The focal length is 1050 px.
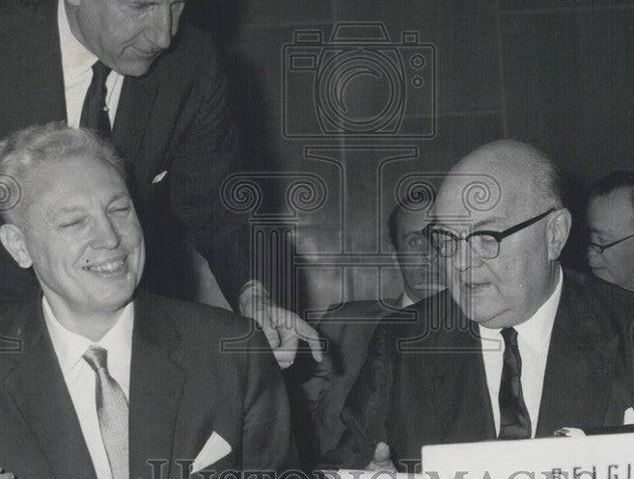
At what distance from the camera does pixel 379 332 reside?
188 cm

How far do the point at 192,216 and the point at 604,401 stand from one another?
2.63ft

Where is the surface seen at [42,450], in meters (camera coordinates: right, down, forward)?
(-0.45, 0.35, 1.76)

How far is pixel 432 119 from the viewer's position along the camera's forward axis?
6.20ft

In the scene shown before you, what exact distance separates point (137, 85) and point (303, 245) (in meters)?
0.40

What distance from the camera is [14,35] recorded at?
182 cm

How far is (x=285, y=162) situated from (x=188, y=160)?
0.56 feet

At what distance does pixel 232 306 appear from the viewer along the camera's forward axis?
6.06 ft

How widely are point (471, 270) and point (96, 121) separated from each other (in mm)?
706

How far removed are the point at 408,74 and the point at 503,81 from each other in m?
0.18

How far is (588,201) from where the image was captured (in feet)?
6.29

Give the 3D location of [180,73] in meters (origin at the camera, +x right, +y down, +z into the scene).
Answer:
(-0.24, -0.29, 1.85)

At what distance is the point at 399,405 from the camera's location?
1.87m

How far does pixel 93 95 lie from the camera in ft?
5.95

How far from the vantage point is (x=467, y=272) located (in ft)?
6.14

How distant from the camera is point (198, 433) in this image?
1800 mm

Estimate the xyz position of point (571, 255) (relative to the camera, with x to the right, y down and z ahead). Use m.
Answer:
(0.47, 0.03, 1.91)

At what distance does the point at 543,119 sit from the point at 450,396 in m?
0.54
